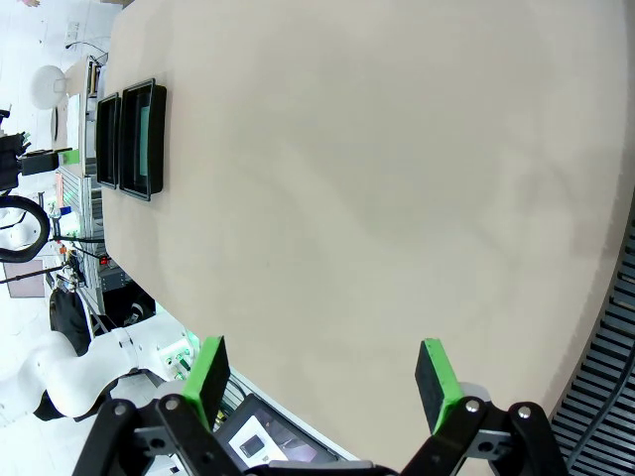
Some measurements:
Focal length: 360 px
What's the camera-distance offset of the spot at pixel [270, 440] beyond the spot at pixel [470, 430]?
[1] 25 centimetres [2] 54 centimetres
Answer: 2
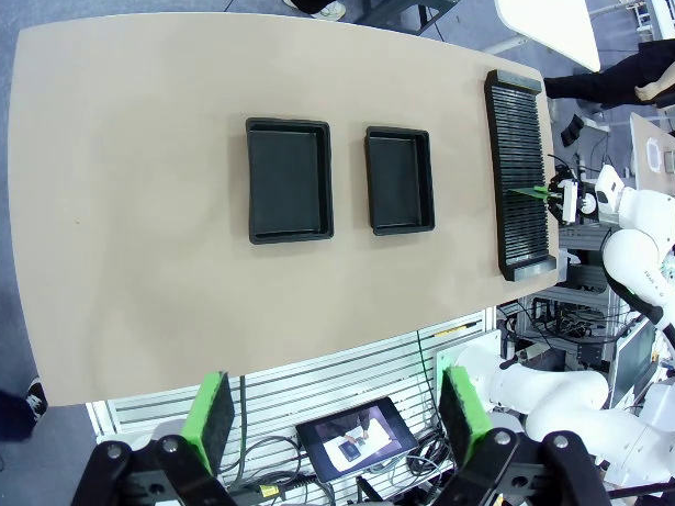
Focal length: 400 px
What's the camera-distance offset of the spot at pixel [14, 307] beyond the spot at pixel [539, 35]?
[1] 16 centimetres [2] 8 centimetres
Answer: 1
